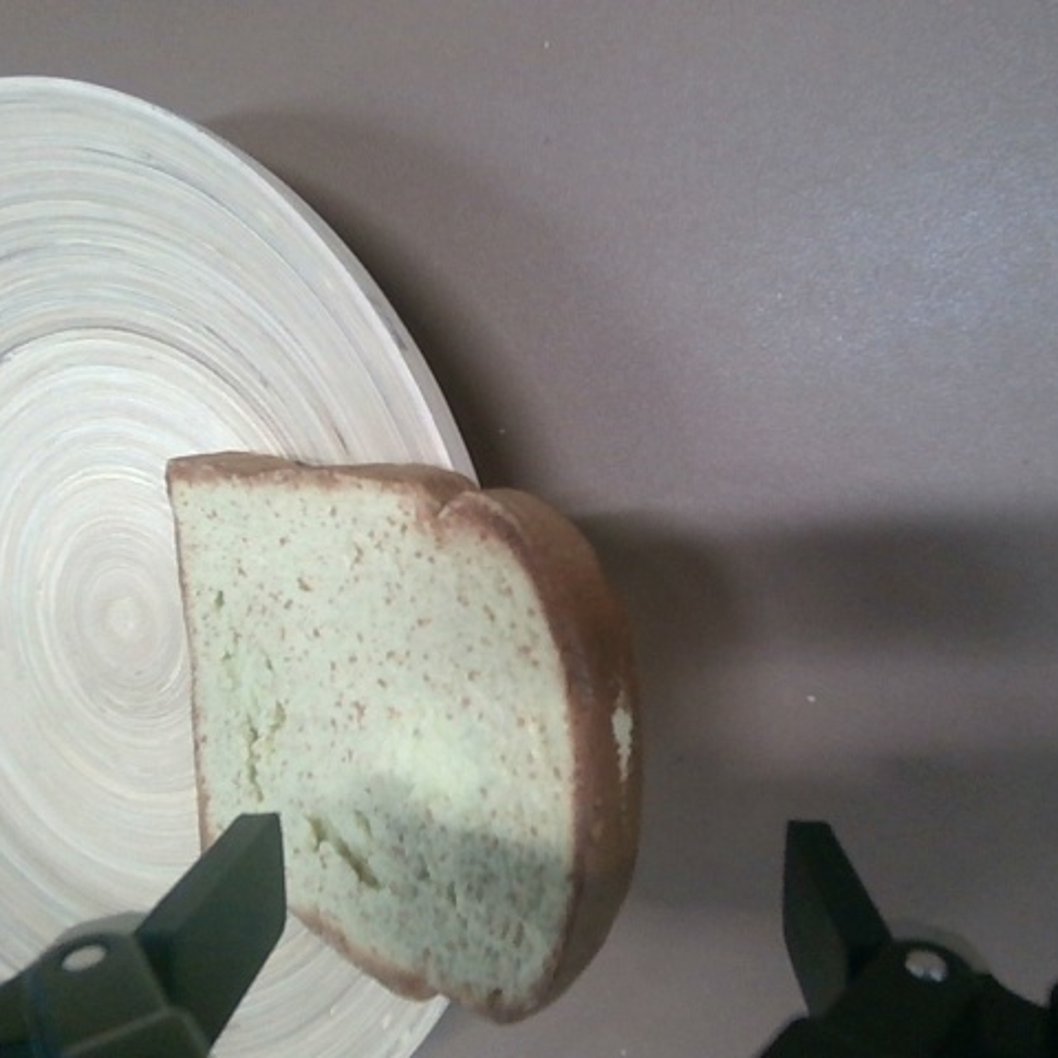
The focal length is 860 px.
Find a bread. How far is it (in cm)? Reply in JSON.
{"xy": [413, 688], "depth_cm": 16.6}
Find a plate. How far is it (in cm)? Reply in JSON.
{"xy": [115, 298], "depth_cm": 23.2}
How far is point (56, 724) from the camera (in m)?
0.276
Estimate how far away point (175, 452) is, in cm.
24.3
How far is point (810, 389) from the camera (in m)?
0.189
